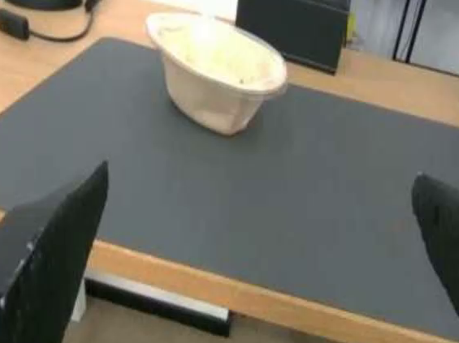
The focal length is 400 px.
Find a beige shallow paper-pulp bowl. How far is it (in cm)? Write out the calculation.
Pixel: (209, 90)
Opposite edges: (153, 43), (265, 99)
Size in the image = √((265 - 153)² + (99 - 43)²) = 125 px
True size ≈ 14.3 cm
Depth = focal length · true size / size in the image = 400 · 14.3 / 125 = 45.8 cm
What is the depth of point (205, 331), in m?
1.28
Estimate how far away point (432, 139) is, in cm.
57.9
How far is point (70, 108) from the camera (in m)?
0.47
